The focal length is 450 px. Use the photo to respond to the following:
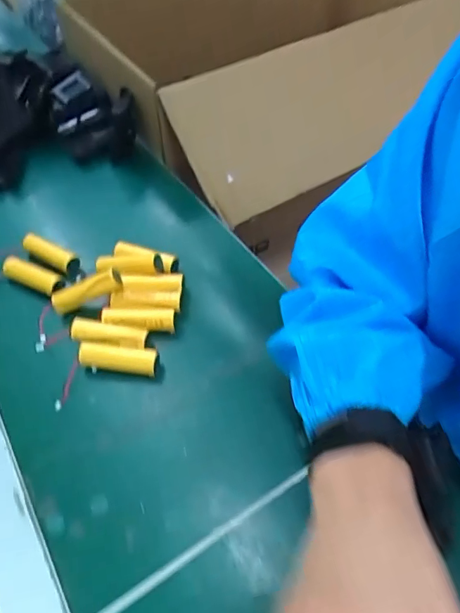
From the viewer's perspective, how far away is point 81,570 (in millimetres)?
328

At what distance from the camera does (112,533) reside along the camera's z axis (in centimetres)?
34.6

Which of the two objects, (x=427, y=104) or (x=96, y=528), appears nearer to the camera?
(x=427, y=104)

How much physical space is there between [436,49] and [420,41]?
0.05 m

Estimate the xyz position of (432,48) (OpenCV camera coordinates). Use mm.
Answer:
(332, -423, 745)

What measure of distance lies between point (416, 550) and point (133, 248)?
1.281 ft

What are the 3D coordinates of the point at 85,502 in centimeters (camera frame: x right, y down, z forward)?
(-11.5, 15.6, 36.0)

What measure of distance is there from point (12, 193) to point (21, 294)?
8.41 inches

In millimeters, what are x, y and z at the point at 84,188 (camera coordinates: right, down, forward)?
(-206, -168, 644)

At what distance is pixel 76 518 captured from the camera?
351 millimetres

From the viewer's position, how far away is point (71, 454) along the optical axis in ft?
1.26

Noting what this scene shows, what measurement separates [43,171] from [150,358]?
1.195 feet

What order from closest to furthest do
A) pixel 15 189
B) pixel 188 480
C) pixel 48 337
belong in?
pixel 188 480 → pixel 48 337 → pixel 15 189

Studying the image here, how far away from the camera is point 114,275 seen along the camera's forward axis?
449 millimetres

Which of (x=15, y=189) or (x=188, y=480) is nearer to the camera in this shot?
(x=188, y=480)

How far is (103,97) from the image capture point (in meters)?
0.66

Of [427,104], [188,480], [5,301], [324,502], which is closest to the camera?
[324,502]

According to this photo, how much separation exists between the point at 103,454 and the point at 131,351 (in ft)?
0.30

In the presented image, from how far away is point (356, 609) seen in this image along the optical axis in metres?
0.20

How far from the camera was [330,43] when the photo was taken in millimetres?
635

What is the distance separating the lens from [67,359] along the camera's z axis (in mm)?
423

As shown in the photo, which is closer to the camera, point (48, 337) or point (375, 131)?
point (48, 337)

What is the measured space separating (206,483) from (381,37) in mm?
676
